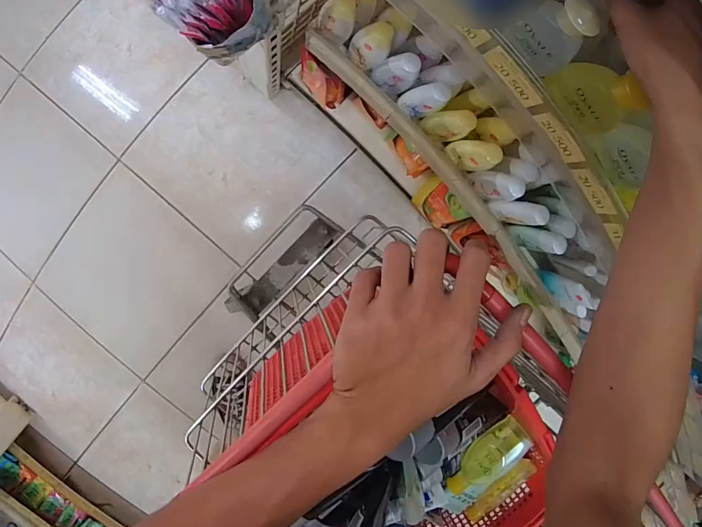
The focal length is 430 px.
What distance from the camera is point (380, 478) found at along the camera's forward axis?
14.02 inches

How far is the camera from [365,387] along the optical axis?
0.834ft

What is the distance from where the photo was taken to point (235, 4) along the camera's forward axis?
35.7 centimetres

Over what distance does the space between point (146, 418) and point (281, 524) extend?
87.0 centimetres

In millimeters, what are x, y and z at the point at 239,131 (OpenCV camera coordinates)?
(-233, -293, 886)

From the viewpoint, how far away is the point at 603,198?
33.2cm

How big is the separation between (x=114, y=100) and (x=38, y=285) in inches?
18.55

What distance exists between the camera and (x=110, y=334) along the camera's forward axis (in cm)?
88.6

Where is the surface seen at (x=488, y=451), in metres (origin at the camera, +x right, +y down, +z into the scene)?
(0.168, 0.211, 0.453)

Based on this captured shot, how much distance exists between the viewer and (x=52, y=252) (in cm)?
82.5

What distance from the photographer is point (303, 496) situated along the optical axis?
23.5 centimetres

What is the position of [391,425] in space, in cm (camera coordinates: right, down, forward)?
(2.6, 9.6, 24.5)

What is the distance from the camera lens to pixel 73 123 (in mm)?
792

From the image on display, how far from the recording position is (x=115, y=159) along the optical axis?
0.834 metres
